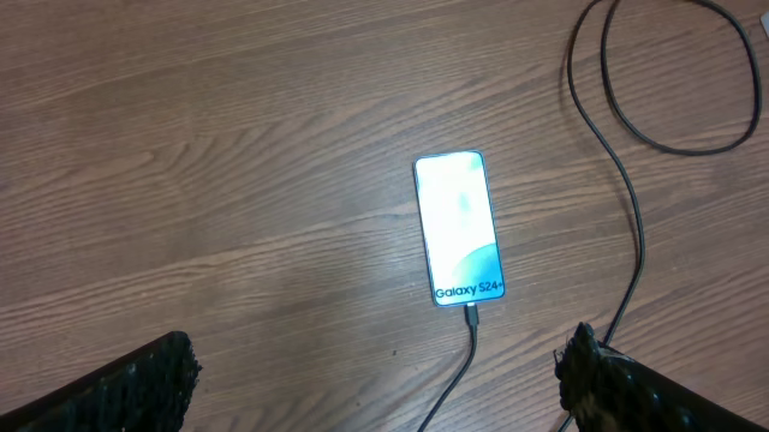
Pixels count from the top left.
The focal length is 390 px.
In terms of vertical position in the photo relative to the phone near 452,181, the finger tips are further down.
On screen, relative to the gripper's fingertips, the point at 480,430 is lower.
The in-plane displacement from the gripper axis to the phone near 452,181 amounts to 70 mm right and 77 mm down.
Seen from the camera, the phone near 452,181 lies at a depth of 413 mm.
